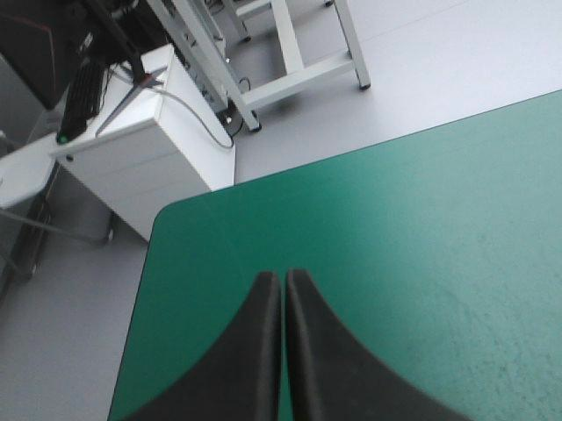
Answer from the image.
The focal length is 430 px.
**Which is nearest the camera out of the spot at pixel (504, 65) and the spot at pixel (13, 299)?**
spot at pixel (504, 65)

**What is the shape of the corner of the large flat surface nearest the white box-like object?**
Slightly rounded

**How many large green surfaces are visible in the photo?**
One

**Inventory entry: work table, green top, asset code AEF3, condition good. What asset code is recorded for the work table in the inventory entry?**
AEF3

**What depth does the camera see the spot at pixel (110, 254) at? Give it in centimetres.**
170.4

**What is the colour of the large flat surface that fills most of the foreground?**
The large flat surface is dark green.

**Between the spot at pixel (276, 198) and the teal-green cover seen at (421, 262), which is at greater depth?**
spot at pixel (276, 198)

**Is the spot at pixel (407, 125) further away from the camera than the spot at pixel (275, 381)?**
Yes

